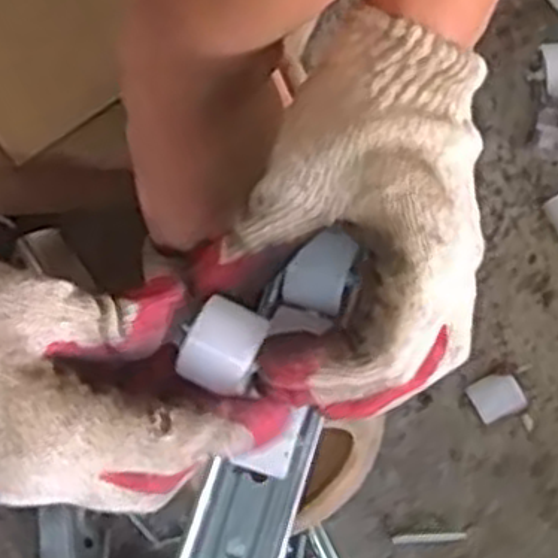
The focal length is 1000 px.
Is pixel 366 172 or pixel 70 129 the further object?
pixel 70 129

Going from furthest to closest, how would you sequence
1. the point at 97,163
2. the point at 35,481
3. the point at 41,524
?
1. the point at 97,163
2. the point at 41,524
3. the point at 35,481

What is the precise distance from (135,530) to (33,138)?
0.688 ft

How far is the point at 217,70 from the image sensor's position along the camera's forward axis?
0.402 meters

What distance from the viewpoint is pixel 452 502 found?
0.503 meters

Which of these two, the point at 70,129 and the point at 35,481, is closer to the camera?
the point at 35,481

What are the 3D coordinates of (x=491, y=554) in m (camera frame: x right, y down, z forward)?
(0.107, 0.139, 0.492)

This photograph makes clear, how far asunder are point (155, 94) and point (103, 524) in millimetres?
210

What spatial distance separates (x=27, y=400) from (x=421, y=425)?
0.246 metres

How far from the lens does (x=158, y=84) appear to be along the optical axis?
0.434m

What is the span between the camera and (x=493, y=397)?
51.1cm

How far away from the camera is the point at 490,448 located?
1.666 ft

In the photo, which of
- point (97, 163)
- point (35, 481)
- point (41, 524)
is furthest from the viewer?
point (97, 163)

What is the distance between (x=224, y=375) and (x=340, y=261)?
7.5 centimetres

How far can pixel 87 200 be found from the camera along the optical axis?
55.5 centimetres

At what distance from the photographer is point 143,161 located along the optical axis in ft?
1.546

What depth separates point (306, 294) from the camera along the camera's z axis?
0.425 metres

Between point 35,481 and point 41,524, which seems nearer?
point 35,481

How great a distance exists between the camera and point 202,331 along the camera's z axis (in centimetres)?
37.8

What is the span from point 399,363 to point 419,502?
0.573ft

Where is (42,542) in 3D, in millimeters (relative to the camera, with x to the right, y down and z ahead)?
(-117, 131, 496)

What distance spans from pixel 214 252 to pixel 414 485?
0.616ft

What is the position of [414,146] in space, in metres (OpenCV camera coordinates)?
(0.048, -0.047, 0.359)
